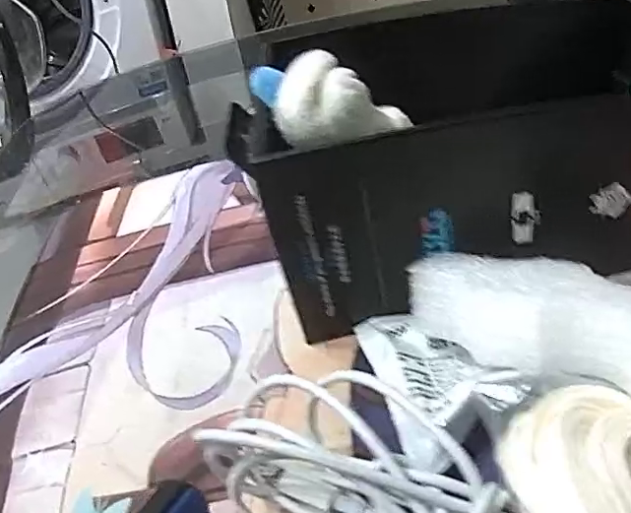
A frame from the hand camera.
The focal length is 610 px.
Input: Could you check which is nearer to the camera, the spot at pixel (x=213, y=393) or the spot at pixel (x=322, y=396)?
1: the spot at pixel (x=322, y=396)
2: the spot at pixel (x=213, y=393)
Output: 1
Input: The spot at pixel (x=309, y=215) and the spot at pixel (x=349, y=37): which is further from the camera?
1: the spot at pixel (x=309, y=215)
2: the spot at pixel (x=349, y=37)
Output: 2
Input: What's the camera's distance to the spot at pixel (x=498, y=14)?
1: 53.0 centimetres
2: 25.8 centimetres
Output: 2
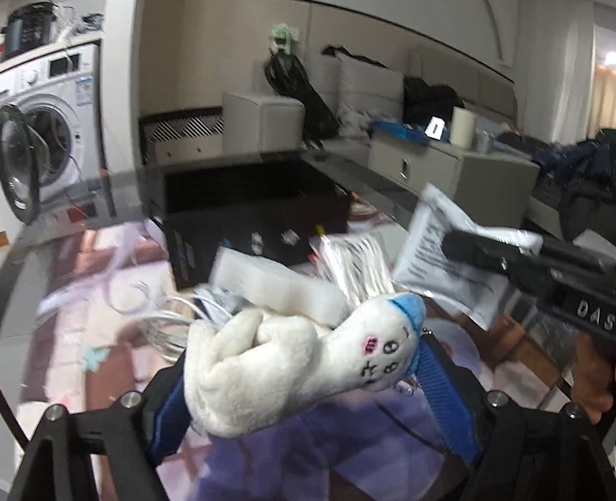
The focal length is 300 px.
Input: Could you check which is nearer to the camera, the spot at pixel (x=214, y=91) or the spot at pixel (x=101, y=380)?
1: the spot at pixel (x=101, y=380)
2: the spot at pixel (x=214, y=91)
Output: 1
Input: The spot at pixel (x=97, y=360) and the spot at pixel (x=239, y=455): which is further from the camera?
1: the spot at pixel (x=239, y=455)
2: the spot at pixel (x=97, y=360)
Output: 2
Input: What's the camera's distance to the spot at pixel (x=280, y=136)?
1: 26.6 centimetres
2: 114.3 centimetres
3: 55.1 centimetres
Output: 2
